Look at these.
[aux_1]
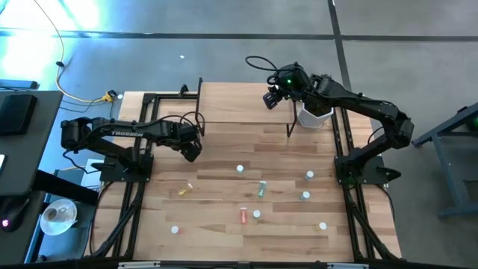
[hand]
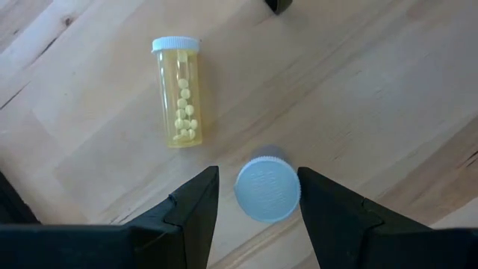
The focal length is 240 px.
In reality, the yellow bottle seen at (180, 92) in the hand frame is 2.4 centimetres wide.
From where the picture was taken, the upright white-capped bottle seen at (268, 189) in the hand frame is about 9.8 centimetres away.
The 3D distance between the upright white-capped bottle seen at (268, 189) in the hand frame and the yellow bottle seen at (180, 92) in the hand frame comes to 9.1 centimetres.
